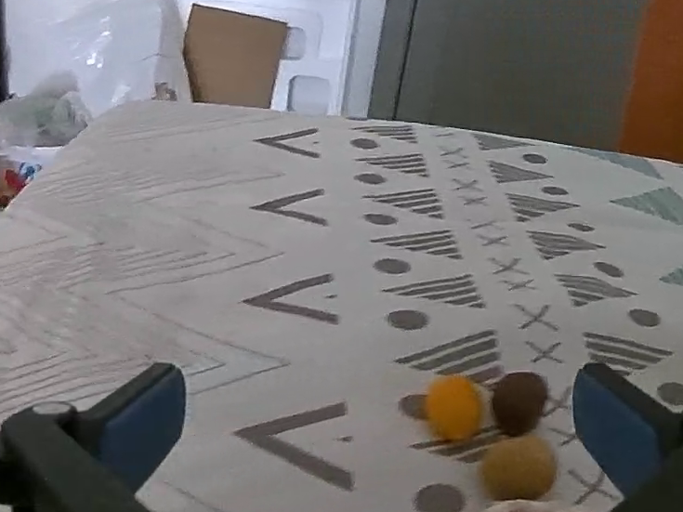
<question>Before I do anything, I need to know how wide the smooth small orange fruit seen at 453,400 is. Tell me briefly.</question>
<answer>Approximately 2.3 centimeters.</answer>
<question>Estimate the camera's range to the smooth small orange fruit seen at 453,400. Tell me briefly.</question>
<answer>That's 26.2 centimeters.</answer>
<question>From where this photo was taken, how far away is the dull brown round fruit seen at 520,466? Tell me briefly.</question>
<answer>The dull brown round fruit seen at 520,466 sits about 23.5 centimeters away.</answer>
